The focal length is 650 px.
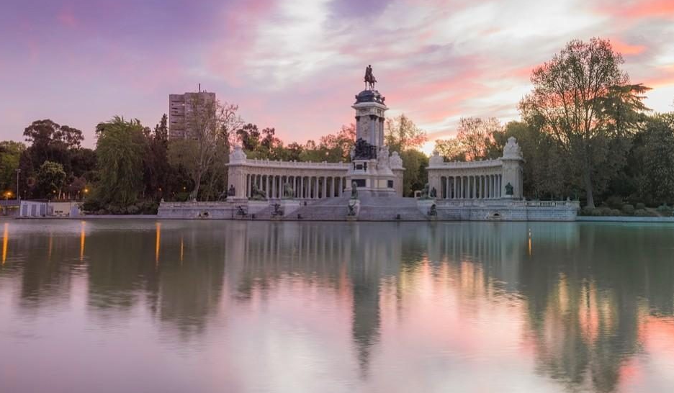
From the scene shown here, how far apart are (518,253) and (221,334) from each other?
16743mm

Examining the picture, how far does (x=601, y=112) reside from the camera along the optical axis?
6444 cm

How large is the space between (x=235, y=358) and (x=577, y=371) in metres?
4.39

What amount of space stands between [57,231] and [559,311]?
38.0 metres

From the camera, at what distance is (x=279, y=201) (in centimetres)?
7043

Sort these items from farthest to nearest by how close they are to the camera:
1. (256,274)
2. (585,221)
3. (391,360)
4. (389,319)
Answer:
(585,221) → (256,274) → (389,319) → (391,360)

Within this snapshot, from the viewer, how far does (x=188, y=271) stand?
60.7 ft

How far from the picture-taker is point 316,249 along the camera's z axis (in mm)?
26531

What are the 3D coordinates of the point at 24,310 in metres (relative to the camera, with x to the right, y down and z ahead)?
(-5.80, 2.12, 12.40)

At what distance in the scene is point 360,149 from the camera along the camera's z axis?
7502 cm

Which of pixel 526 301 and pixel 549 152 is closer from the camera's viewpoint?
pixel 526 301

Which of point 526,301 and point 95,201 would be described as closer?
point 526,301

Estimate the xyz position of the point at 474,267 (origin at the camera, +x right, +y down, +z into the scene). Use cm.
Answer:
(414, 214, 1942)

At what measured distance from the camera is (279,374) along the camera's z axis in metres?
8.02

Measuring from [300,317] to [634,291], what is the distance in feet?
26.0

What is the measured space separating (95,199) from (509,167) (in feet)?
165

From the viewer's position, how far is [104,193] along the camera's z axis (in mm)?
80094

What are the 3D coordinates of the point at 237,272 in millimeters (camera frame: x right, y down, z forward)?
(-2783, 2124, 18346)

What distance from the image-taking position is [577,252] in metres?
24.7

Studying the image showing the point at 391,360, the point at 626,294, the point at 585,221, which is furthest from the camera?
the point at 585,221

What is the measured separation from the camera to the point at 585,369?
811 cm

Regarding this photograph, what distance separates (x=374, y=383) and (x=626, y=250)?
20932 mm

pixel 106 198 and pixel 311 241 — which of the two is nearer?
pixel 311 241
